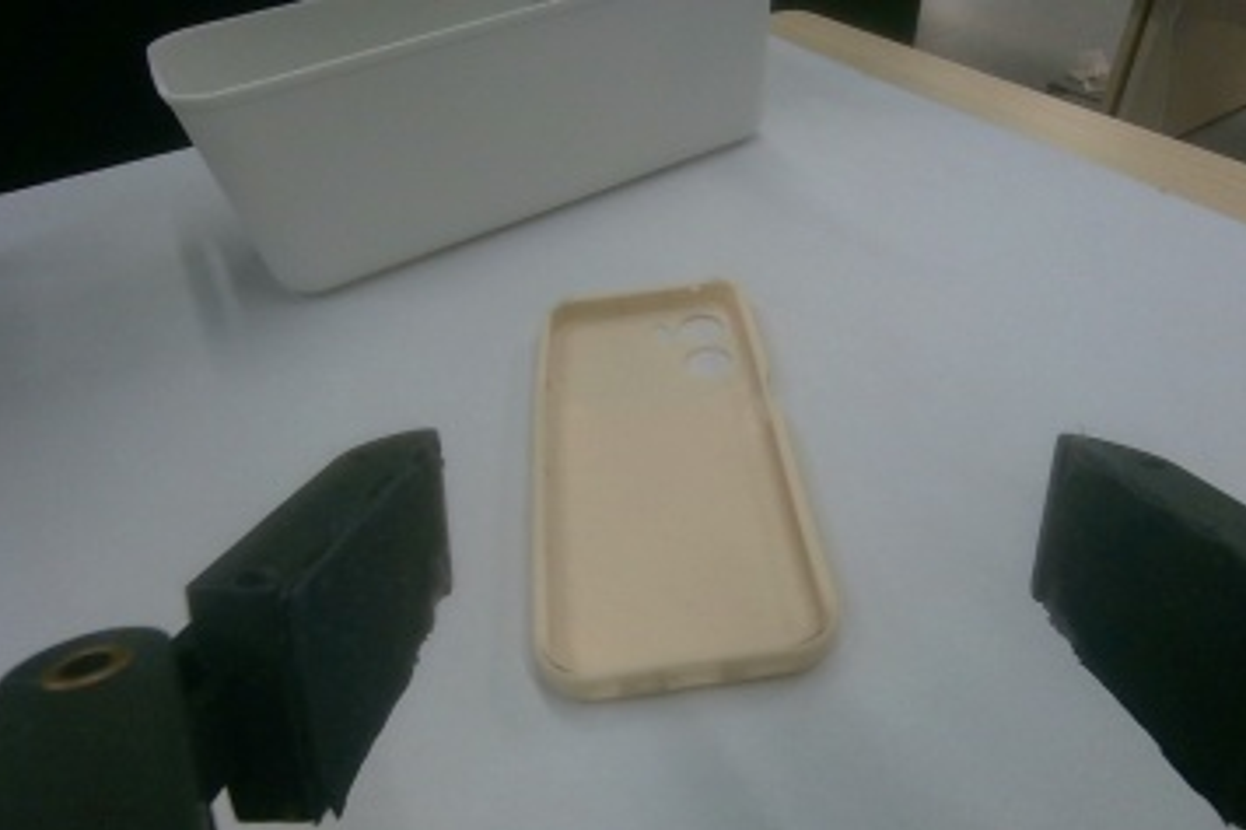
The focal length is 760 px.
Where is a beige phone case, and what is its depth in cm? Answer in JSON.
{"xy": [684, 600], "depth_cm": 21.6}
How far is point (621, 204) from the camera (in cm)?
37.9
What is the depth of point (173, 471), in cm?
27.1
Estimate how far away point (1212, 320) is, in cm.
28.5
